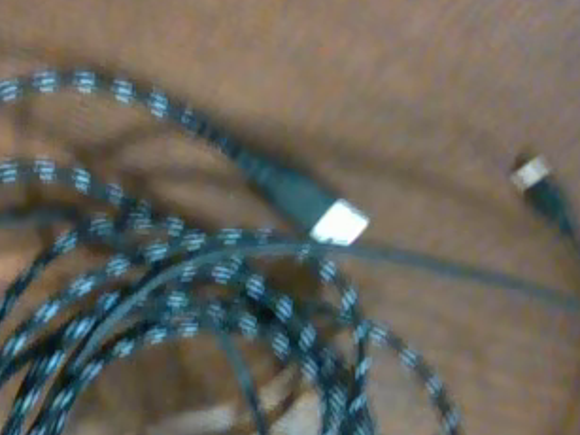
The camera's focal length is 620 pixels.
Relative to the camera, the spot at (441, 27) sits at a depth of 22.4 cm.
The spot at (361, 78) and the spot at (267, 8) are 3.9 cm apart.
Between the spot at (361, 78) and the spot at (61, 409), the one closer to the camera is the spot at (61, 409).
